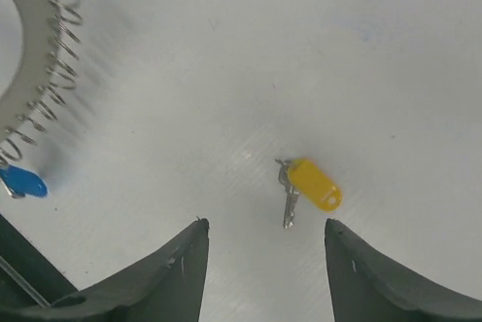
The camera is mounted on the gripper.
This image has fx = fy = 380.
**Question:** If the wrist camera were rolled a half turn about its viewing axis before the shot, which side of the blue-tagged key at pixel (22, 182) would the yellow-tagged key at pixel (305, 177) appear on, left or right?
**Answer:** Left

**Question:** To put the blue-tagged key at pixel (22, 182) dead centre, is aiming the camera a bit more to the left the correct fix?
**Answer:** Yes

